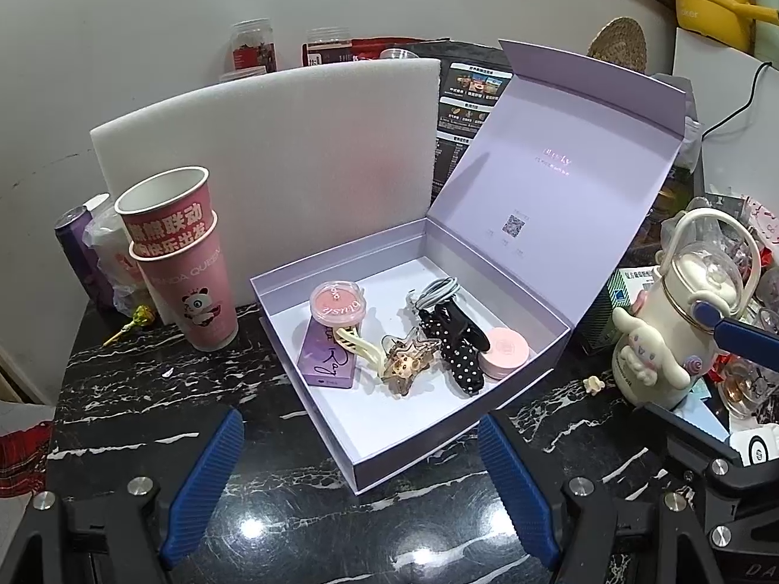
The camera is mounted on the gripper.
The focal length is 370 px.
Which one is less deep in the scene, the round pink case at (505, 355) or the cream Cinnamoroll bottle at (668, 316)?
Closer: the cream Cinnamoroll bottle
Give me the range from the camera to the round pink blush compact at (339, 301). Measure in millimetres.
The depth is 332 mm.
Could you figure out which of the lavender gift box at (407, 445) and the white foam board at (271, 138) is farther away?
The white foam board sits farther back.
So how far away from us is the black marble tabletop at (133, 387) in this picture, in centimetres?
33.4 cm, roughly.
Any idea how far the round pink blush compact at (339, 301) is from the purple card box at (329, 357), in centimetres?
Close to 5.2 cm.
